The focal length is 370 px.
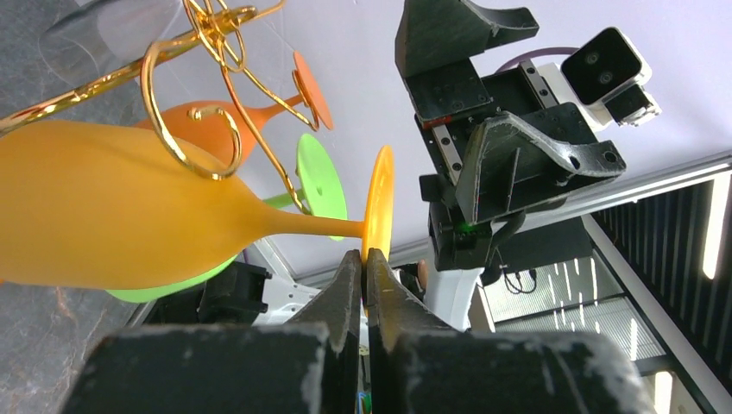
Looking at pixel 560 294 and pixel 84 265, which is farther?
pixel 560 294

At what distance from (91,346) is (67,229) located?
0.353m

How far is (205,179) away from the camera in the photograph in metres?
0.163

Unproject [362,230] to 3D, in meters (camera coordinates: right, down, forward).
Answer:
(-0.004, 0.009, 0.157)

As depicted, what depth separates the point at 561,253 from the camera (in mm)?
905

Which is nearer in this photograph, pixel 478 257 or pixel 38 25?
pixel 478 257

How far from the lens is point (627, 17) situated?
1.844 ft

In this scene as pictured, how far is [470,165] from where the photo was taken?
187mm

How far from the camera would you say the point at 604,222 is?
424.0cm

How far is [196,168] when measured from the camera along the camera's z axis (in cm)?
15.6

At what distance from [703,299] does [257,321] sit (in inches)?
146.20

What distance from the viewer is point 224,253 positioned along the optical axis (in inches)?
6.42

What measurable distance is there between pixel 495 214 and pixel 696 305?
12.706 feet

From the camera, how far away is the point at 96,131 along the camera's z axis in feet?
0.526

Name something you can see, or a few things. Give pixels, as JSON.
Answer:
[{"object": "yellow wine glass", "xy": [112, 216]}, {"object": "wine glass rack", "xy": [154, 103]}]

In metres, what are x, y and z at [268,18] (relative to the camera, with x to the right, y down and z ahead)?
(-0.162, -0.296, 0.578)

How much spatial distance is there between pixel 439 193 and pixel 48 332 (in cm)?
41.3

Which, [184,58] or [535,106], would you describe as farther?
[184,58]
